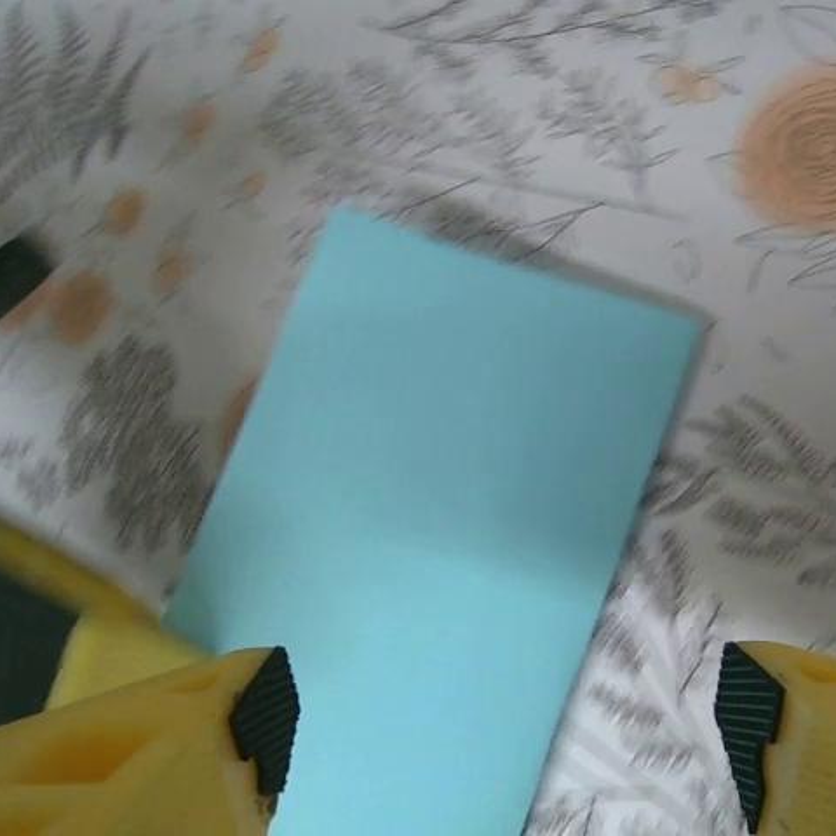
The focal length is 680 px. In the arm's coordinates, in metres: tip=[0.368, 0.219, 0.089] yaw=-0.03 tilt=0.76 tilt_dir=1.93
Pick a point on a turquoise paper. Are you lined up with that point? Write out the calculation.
Turquoise paper: pixel (418, 521)
Spot straight below the gripper: (613, 638)
Error right in the picture ≈ -0.046 m
Error up in the picture ≈ 0.030 m
Picture right, in the arm's axes = (cos(yaw), sin(yaw)) = (cos(-0.03), sin(-0.03)) = (1.000, -0.030)
Picture up, in the arm's axes = (-sin(yaw), cos(yaw)) = (0.030, 1.000)
Move = error right × picture right + error up × picture up = -0.046 × (1.000, -0.030) + 0.030 × (0.030, 1.000) = (-0.045, 0.031) m
New position = tip + move = (0.368, 0.219) + (-0.045, 0.031) = (0.323, 0.250) m
Length of the move = √((-0.045)² + 0.031²) = 0.055 m
Lined up (within 0.02 m)? 0.055 ≥ 0.02, so no
